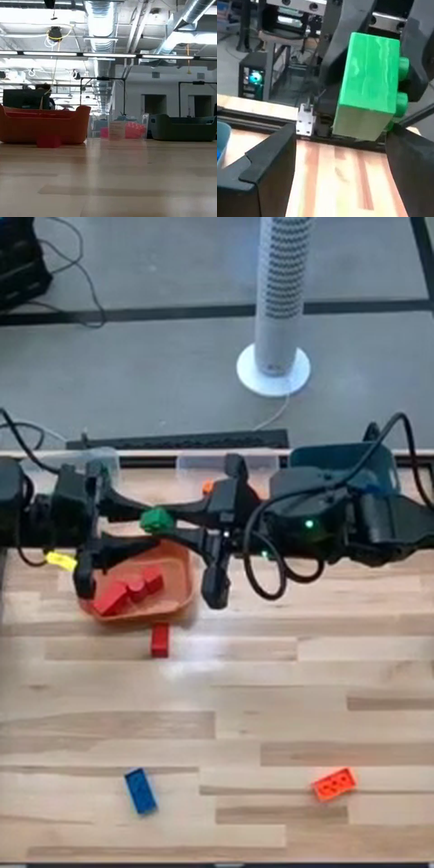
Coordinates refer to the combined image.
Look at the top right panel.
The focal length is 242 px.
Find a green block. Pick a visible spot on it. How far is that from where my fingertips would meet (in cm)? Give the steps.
Where the fingertips would meet: at (339, 136), depth ≈ 11.0 cm
Green block: at (368, 84), depth ≈ 8.6 cm
Forward = object depth - fingertip depth = 8.6 - 11.0 = -2.4 cm
Right of the fingertips ≈ 0.8 cm
Down from the fingertips ≈ -2.3 cm
Total distance = √(forward² + right² + down²) = √((-2.4)² + 0.8² + (-2.3)²) = 3.4 cm
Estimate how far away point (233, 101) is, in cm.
86.8
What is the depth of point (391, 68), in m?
0.089
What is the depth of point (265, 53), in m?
2.693
